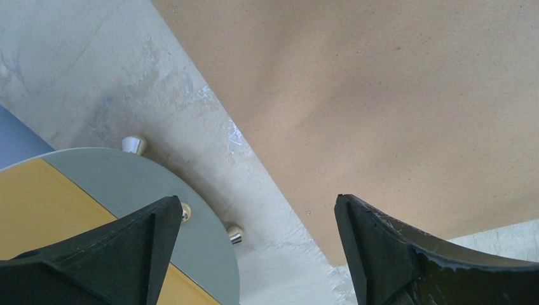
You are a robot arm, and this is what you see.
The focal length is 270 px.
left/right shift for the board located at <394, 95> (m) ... 0.107 right
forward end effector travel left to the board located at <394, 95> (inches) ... 4.1
